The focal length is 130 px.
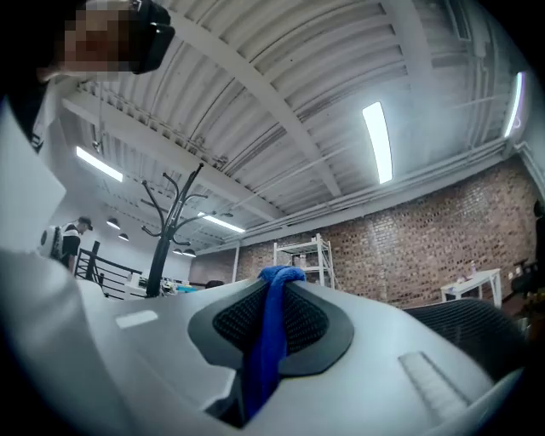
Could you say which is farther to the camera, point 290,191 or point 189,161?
point 290,191

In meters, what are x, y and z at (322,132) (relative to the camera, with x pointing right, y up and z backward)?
(0.660, 1.137, -1.518)

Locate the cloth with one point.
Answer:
[271,341]

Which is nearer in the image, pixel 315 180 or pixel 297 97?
pixel 297 97

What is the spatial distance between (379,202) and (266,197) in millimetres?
2378

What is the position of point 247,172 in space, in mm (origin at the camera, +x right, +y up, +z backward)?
(-480, 779, -2231)

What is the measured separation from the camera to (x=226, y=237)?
4602mm

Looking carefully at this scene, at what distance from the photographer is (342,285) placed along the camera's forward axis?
204.4 cm

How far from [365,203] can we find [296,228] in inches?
65.95

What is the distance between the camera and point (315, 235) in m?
2.833

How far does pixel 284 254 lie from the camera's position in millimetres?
3109

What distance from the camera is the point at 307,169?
84.25 inches

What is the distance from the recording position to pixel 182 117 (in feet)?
4.173

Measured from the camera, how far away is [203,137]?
159.1 centimetres

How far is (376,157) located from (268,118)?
4.491 feet

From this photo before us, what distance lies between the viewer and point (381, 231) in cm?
192.9

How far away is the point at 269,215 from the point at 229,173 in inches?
51.11

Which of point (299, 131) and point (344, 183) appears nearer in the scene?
point (299, 131)
